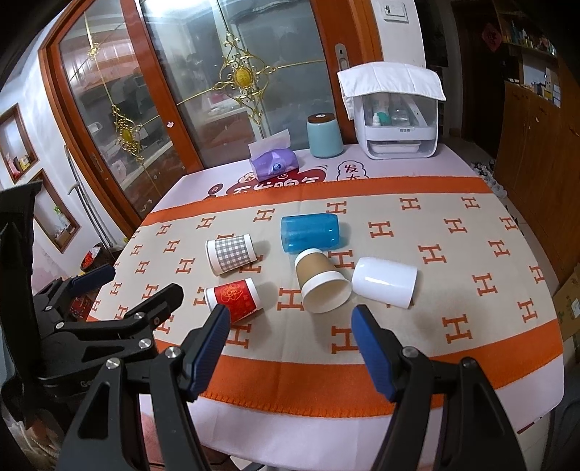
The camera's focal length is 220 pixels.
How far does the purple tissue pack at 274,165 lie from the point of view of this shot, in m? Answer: ~0.630 m.
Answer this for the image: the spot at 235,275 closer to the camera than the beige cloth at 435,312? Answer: No.
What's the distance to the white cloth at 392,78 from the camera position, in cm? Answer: ~40.6 cm.
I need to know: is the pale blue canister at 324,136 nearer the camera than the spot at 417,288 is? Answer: No.
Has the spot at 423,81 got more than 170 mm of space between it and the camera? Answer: Yes.
